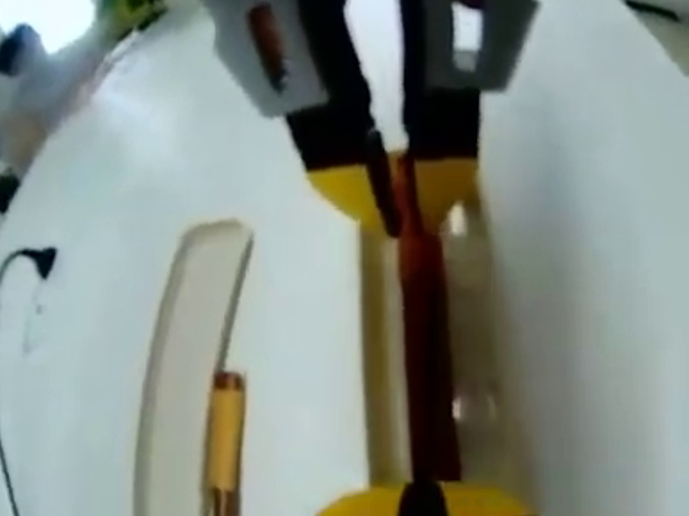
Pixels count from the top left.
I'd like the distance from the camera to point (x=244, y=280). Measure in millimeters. 187 millimeters from the camera.
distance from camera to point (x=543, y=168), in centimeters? Approximately 16.0 centimeters.
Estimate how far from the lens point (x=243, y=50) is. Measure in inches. 3.4 inches from the camera.
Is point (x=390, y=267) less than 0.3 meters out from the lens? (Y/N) Y
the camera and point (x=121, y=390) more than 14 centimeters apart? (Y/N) Y
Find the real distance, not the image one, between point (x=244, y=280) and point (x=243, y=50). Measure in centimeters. They're about 12.3 centimeters apart.
